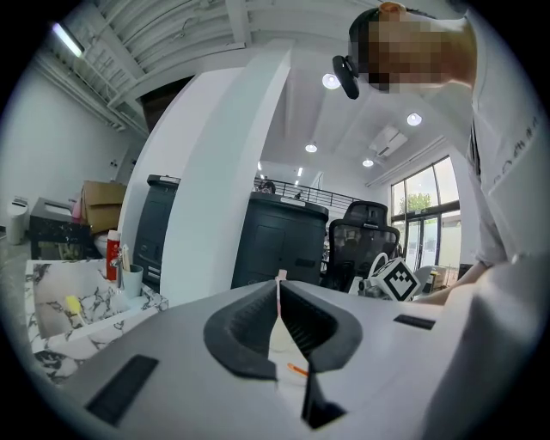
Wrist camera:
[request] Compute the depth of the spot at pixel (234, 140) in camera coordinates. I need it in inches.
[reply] Approx. 16.5 inches
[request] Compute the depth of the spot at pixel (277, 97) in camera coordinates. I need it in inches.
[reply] Approx. 26.2 inches
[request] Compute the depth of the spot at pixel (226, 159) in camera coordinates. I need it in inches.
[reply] Approx. 16.1 inches
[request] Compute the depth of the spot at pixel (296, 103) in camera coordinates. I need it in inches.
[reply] Approx. 154.2 inches
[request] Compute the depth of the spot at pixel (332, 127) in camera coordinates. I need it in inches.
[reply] Approx. 173.2 inches
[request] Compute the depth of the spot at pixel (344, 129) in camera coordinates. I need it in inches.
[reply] Approx. 168.4 inches
